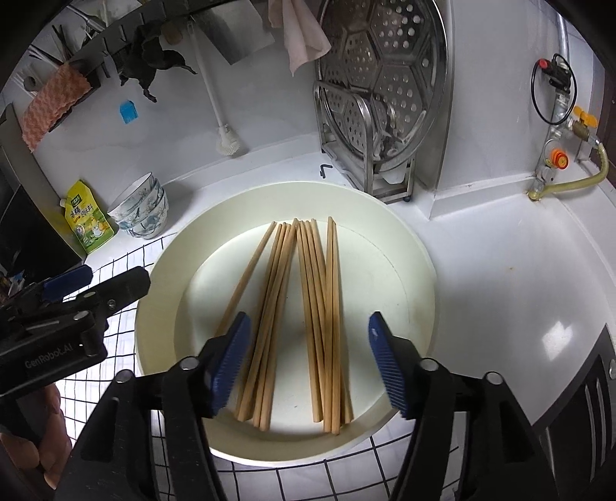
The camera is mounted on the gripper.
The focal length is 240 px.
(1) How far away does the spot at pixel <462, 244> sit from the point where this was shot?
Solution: 27.9 centimetres
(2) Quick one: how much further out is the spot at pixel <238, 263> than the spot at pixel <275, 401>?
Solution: 10.0 centimetres
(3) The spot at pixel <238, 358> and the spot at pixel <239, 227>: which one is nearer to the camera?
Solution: The spot at pixel <238, 358>
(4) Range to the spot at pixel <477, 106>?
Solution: 19.2 centimetres
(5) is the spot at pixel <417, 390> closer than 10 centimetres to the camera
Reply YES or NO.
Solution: YES
